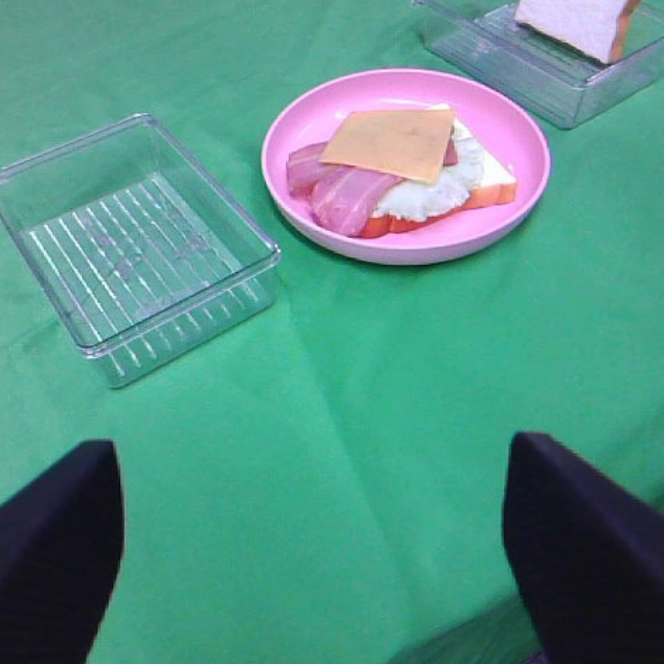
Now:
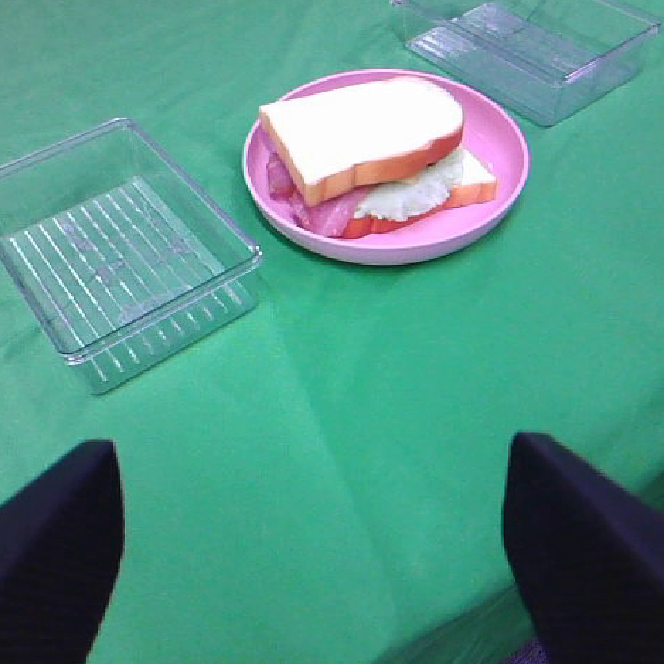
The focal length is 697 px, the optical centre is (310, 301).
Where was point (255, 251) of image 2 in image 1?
[273, 249]
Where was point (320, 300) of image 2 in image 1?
[337, 299]
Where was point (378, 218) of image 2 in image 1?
[397, 218]
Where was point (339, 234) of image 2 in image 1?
[357, 233]
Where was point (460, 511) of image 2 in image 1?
[475, 514]
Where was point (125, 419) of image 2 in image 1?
[142, 414]
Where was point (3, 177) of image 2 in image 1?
[25, 171]
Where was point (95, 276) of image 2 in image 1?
[114, 271]
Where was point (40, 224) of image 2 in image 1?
[60, 218]
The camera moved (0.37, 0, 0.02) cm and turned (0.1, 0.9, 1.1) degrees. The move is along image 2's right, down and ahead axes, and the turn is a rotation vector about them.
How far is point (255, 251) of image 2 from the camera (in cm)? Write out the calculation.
In image 1: (273, 249)
Lens distortion: small
Corrected for the turn = (273, 249) rotated by (-0.1, -0.9, -1.1) degrees = (261, 251)
Disparity in x = 261 - 255 = 6 px, too small to triangulate
Estimated depth ≈ 43.5 cm
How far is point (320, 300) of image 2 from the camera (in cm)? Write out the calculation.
In image 1: (337, 299)
Lens distortion: small
Corrected for the turn = (337, 299) rotated by (-0.1, -0.9, -1.1) degrees = (326, 300)
Disparity in x = 326 - 320 = 6 px, too small to triangulate
Estimated depth ≈ 46.8 cm
